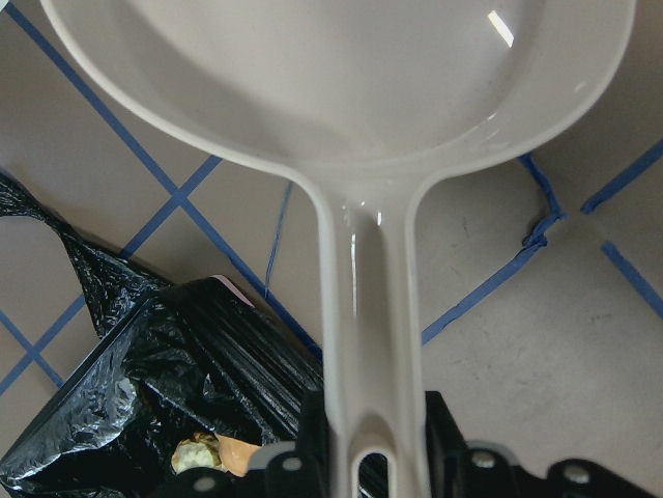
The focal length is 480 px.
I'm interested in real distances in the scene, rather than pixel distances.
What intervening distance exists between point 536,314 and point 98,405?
0.340m

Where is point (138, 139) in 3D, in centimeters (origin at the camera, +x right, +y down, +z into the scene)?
(-17.4, -9.9, 42.6)

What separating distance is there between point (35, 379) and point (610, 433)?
0.539m

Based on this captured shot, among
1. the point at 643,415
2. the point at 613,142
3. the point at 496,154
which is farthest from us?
the point at 643,415

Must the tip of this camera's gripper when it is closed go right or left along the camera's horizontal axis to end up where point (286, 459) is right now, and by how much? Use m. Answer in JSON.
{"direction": "left", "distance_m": 0.024}

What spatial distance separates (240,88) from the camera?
0.667 ft

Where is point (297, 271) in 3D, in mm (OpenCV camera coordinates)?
(-32, 18, 419)

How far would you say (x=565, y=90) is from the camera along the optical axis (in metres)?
0.176

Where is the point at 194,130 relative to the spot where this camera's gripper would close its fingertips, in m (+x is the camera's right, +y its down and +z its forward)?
(-0.065, -0.102, 0.019)

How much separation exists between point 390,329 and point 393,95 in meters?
0.118

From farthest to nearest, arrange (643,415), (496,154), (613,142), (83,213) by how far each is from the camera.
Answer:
(83,213) → (643,415) → (613,142) → (496,154)

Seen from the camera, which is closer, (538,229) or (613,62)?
(613,62)

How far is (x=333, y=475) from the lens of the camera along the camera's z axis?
0.129 meters

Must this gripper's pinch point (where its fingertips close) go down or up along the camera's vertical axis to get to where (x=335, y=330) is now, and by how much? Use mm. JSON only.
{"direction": "up", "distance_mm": 34}

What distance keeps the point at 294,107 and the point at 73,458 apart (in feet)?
1.006

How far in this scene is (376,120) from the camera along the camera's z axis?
21.3cm

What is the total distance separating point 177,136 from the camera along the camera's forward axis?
0.156m

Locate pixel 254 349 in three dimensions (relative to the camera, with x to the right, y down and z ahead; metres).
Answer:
(-0.062, 0.076, 0.371)

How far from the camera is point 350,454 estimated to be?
0.131 metres

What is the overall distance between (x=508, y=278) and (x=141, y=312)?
0.941 ft

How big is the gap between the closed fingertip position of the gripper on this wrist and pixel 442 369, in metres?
0.266

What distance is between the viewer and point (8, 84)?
43.9cm

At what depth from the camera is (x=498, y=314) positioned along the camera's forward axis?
0.394 m

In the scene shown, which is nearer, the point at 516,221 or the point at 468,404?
the point at 516,221

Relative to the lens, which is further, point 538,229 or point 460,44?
point 538,229

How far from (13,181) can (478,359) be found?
0.455 metres

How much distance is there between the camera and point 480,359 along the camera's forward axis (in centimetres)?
40.3
